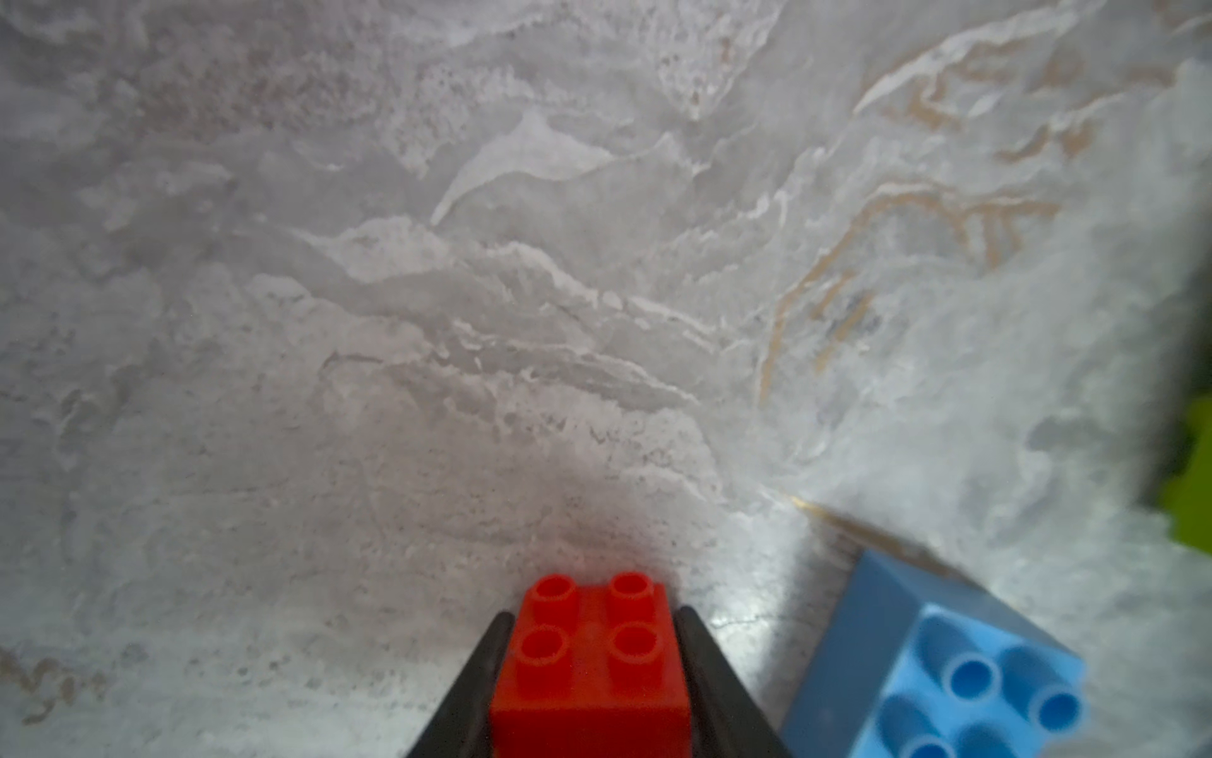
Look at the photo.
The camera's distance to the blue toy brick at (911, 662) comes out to 0.077 m.
